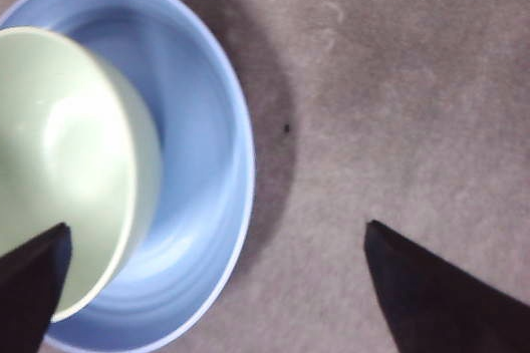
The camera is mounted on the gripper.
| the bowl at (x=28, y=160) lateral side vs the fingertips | left |
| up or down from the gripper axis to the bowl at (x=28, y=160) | down |
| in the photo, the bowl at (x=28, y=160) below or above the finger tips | above |
